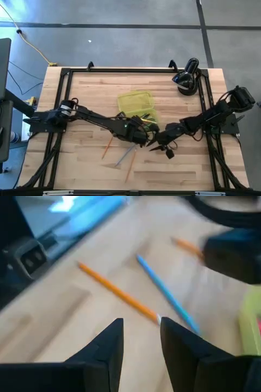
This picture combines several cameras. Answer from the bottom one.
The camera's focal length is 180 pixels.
the orange pencil at pixel (118,291) left-right relation to gripper - Left.
gripper approach offset of the orange pencil at pixel (118,291) - 5 inches.
